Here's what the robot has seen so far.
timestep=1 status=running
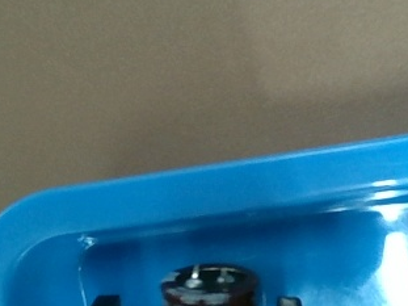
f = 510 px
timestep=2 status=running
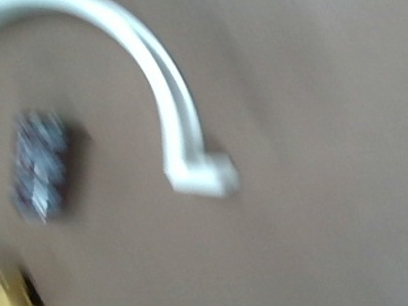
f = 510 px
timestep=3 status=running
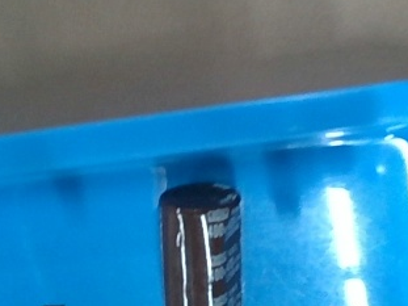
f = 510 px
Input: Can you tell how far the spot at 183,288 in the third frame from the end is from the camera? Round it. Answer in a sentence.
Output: The scene depth at the spot at 183,288 in the third frame from the end is 14 cm.
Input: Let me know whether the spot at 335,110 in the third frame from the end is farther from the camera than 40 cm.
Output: No.
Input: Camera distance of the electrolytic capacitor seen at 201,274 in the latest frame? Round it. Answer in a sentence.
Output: The electrolytic capacitor seen at 201,274 in the latest frame lies at roughly 18 cm from the camera.
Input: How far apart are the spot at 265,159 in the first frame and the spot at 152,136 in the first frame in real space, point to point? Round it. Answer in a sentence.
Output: As the crow flies, the spot at 265,159 in the first frame to the spot at 152,136 in the first frame is 5 cm.
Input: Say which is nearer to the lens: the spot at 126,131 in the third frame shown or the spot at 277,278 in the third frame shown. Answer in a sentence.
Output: Of the spot at 126,131 in the third frame shown and the spot at 277,278 in the third frame shown, the camera is closer to the spot at 126,131 in the third frame shown.
